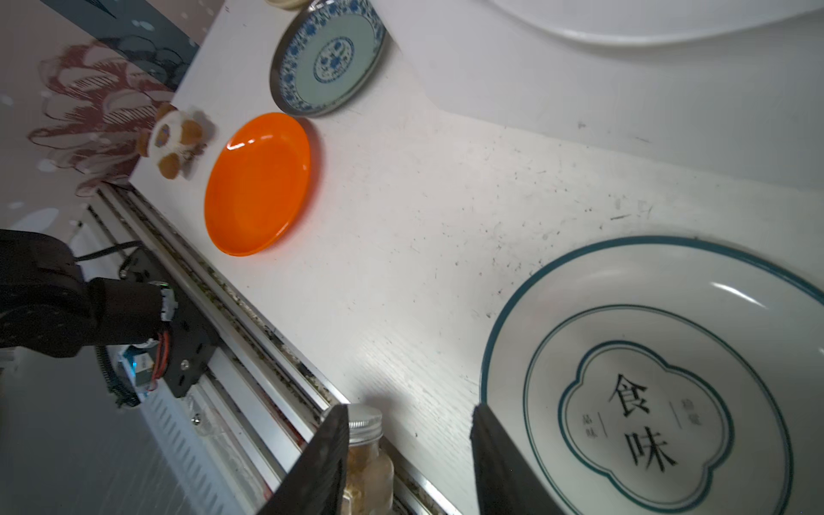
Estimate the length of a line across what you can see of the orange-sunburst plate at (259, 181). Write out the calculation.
Actual span ≈ 15.0 cm
Opposite edges: (229, 254), (288, 116)
Span in pixels = √((288 − 229)² + (254 − 116)²) = 150 px
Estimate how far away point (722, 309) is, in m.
0.158
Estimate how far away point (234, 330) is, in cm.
30.5
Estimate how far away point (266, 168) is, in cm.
32.3
